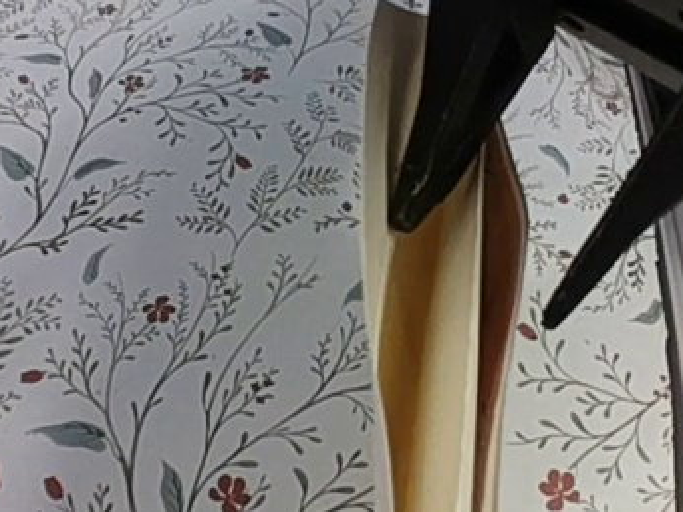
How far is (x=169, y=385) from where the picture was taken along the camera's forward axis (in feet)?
0.86

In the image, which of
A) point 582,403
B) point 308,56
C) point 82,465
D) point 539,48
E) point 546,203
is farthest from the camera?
point 308,56

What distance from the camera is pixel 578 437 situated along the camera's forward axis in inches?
10.86

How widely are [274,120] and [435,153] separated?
0.788ft

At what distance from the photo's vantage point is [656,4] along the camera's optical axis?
0.418 feet

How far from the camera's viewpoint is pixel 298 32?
44.2 centimetres

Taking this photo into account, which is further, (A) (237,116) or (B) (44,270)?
(A) (237,116)

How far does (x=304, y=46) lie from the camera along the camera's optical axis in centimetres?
43.3

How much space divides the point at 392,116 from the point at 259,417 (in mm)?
146

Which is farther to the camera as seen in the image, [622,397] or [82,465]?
[622,397]

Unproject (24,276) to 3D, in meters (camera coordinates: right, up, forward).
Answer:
(-0.143, -0.010, 0.283)

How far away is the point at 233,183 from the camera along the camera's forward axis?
341 mm

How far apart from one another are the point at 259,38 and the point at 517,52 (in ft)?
0.97

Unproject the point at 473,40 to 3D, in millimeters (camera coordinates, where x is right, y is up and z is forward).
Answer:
(29, 47, 141)

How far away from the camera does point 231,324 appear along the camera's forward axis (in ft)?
0.94

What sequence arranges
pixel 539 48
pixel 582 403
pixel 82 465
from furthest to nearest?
1. pixel 582 403
2. pixel 82 465
3. pixel 539 48

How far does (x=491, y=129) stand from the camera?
17.3 cm

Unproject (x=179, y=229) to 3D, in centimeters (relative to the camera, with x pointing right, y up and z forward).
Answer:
(-7.7, 1.2, 31.7)

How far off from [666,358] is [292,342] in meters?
0.18

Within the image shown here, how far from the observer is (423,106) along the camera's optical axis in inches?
5.89

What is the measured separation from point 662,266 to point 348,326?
0.621ft

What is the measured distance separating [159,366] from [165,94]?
0.18 metres
